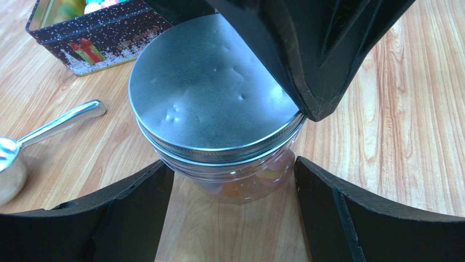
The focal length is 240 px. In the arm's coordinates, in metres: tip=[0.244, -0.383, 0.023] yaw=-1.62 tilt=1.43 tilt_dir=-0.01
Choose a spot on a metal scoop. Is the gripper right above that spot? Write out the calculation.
Metal scoop: at (13, 165)
Spot straight below the gripper: (234, 163)
Offset right in the picture ≈ -0.158 m
Offset up in the picture ≈ 0.005 m
Picture right, in the arm's axes = (cos(yaw), sin(yaw)) = (cos(-1.62), sin(-1.62)) = (-0.049, -0.999)
Picture up, in the arm's axes = (-sin(yaw), cos(yaw)) = (0.999, -0.049)
Move = offset right * picture right + offset up * picture up = -0.158 * (-0.049, -0.999) + 0.005 * (0.999, -0.049) = (0.013, 0.158) m
Goal = tip + move = (0.244, -0.383) + (0.013, 0.158) = (0.257, -0.225) m
Distance to move = sqrt(0.013^2 + 0.158^2) = 0.159 m
Lined up (within 0.02 m)? 0.159 >= 0.02, so no
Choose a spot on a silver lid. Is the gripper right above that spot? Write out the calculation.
Silver lid: at (217, 112)
Spot straight below the gripper: (234, 163)
Offset right in the picture ≈ 0.008 m (measured in the arm's xy plane; from this camera angle, the point appears left of the landing spot)
Offset up in the picture ≈ -0.007 m (measured in the arm's xy plane; from this camera angle, the point appears above the landing spot)
Picture right, in the arm's axes = (cos(yaw), sin(yaw)) = (cos(-1.62), sin(-1.62)) = (-0.049, -0.999)
Picture up, in the arm's axes = (-sin(yaw), cos(yaw)) = (0.999, -0.049)
Move = offset right * picture right + offset up * picture up = 0.008 * (-0.049, -0.999) + (-0.007) * (0.999, -0.049) = (-0.007, -0.008) m
Goal = tip + move = (0.244, -0.383) + (-0.007, -0.008) = (0.237, -0.391) m
Distance to move = sqrt((-0.007)^2 + (-0.008)^2) = 0.011 m
Lined up (within 0.02 m)? 0.011 < 0.02, so yes
